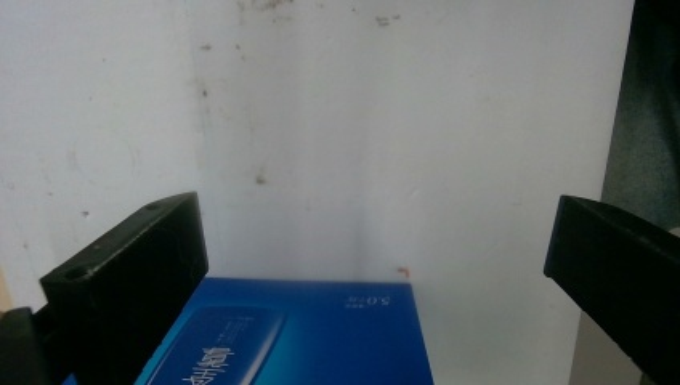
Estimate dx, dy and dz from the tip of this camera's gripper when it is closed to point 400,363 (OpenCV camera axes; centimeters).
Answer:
(2.5, 9.0, 8.5)

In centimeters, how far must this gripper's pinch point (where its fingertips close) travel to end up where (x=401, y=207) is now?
16.2

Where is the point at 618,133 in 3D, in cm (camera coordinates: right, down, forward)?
(27.9, -5.9, 34.6)

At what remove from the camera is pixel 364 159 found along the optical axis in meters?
0.263

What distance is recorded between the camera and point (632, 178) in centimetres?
34.7

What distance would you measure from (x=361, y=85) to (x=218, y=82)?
105 mm

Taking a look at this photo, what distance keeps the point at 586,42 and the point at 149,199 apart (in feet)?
1.121

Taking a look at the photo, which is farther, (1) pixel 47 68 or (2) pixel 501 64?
(1) pixel 47 68

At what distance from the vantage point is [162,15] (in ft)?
0.803

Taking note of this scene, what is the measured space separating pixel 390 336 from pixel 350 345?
27 millimetres

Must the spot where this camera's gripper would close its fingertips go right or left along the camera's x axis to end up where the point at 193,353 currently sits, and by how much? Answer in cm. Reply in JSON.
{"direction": "left", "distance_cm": 9.7}

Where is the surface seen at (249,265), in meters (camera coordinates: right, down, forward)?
(-0.077, 0.061, 0.293)

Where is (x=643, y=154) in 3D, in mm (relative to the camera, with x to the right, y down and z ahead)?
(301, -38, 343)

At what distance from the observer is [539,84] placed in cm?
24.1

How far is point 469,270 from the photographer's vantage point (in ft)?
0.923

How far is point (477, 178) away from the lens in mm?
261

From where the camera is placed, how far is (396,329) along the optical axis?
0.746ft

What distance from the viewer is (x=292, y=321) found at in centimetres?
23.6

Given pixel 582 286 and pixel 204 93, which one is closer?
pixel 582 286

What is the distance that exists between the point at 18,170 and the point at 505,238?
0.399 m

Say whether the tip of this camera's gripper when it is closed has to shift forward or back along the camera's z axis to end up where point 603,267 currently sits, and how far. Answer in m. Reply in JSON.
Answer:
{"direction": "back", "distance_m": 0.037}

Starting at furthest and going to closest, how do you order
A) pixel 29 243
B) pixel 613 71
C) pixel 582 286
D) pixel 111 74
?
pixel 29 243 > pixel 111 74 > pixel 613 71 > pixel 582 286

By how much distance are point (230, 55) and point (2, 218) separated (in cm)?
24.9

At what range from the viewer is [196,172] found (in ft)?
0.900

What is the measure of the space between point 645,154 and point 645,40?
0.109 m

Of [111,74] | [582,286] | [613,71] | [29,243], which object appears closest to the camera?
[582,286]

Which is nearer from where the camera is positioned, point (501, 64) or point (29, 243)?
point (501, 64)
